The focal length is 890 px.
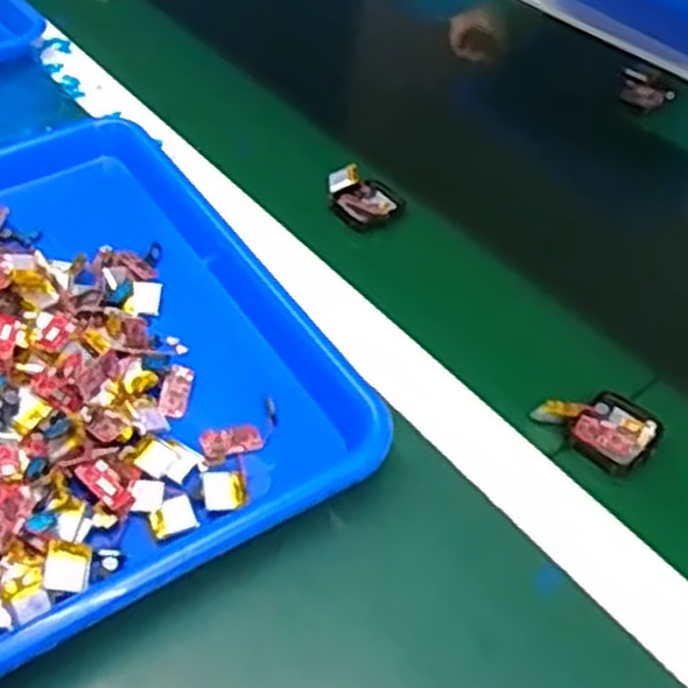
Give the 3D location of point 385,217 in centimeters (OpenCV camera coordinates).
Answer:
(2.6, -8.6, 60.0)

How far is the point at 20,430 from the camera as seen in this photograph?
0.434 metres

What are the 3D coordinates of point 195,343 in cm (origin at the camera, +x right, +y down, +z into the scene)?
(-8.5, -0.1, 50.3)

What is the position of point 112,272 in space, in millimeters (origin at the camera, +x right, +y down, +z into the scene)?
(-137, -43, 514)

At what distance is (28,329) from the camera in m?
0.461

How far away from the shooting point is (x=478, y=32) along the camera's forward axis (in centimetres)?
136.0

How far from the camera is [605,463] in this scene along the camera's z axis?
48.2cm

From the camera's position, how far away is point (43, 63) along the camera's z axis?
2.260 feet

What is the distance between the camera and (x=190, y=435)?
1.498 ft

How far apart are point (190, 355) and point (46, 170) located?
0.189 metres

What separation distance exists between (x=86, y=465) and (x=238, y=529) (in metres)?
0.082

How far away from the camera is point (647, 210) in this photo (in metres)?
0.781

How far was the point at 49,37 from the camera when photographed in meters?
0.701

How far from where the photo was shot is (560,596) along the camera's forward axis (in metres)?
0.430
